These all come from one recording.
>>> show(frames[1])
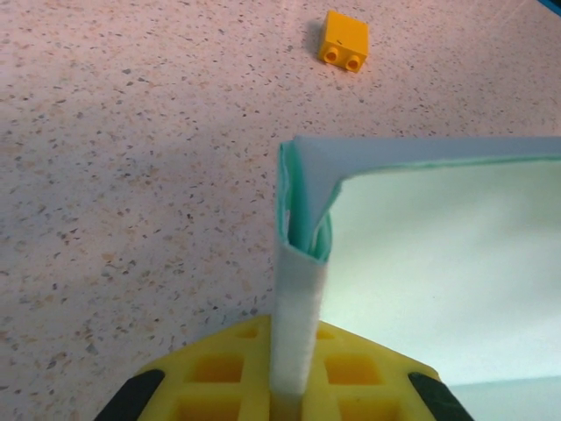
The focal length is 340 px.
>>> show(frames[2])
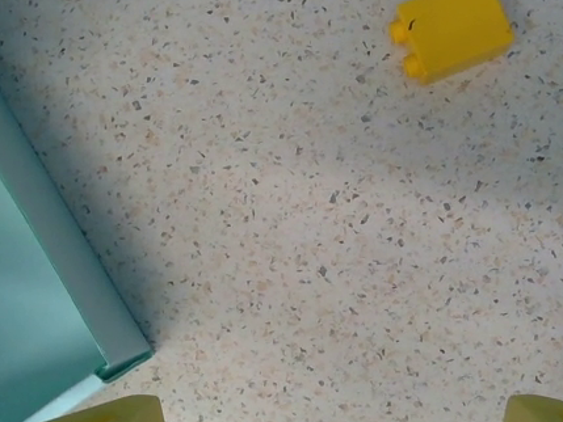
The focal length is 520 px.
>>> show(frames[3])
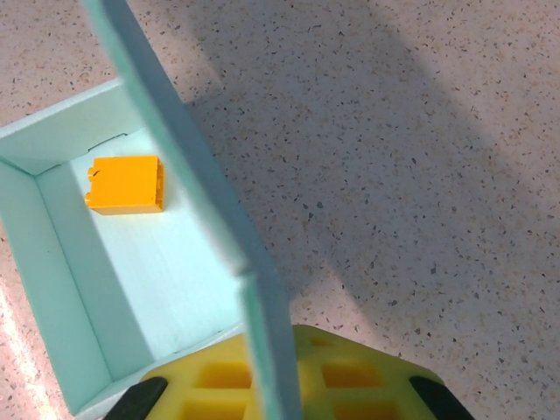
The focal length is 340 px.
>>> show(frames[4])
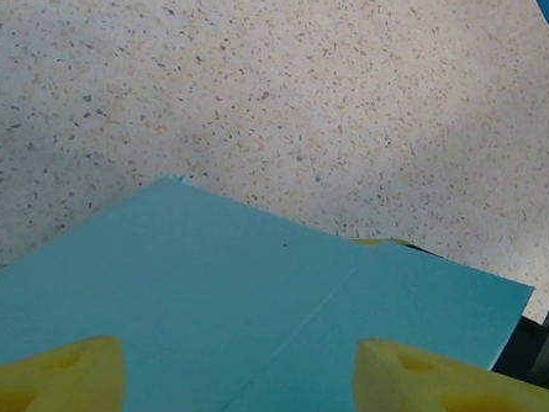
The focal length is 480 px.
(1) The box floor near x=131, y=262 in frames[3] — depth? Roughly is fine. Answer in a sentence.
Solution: The depth is 20 centimetres.
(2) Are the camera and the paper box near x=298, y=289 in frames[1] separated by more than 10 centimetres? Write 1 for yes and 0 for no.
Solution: 0
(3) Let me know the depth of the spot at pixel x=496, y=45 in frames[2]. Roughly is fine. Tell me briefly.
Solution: 20 centimetres or so.
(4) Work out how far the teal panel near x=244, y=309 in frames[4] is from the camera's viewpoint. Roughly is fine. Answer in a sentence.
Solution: The camera is 14 centimetres from the teal panel near x=244, y=309 in frames[4].
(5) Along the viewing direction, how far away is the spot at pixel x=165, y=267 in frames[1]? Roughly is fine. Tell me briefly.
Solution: Roughly 14 centimetres from the viewpoint.
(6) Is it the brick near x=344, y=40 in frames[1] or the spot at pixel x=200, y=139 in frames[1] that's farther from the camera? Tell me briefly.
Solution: Probably the brick near x=344, y=40 in frames[1].
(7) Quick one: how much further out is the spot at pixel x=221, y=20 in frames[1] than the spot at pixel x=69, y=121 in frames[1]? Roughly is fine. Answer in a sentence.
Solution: The spot at pixel x=221, y=20 in frames[1] sits 7 centimetres further back.
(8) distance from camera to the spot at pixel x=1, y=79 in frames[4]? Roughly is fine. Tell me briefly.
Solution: 21 centimetres, roughly.
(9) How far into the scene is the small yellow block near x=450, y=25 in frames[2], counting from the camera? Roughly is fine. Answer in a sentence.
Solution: I'd estimate 20 centimetres.
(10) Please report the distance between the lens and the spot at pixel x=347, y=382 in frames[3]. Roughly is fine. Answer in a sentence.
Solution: The depth is 7 centimetres.
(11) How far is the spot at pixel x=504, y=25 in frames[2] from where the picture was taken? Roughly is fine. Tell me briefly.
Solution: Estimated at 20 centimetres.
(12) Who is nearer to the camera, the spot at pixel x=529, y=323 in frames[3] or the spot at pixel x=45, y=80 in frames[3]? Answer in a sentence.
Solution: I'd say the spot at pixel x=529, y=323 in frames[3].
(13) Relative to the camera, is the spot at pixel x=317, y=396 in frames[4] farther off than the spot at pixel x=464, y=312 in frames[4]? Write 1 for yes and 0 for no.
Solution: 0
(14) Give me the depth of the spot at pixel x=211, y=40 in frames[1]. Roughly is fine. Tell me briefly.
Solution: Close to 21 centimetres.
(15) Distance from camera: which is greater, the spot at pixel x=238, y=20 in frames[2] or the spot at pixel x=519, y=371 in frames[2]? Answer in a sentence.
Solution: That would be the spot at pixel x=238, y=20 in frames[2].
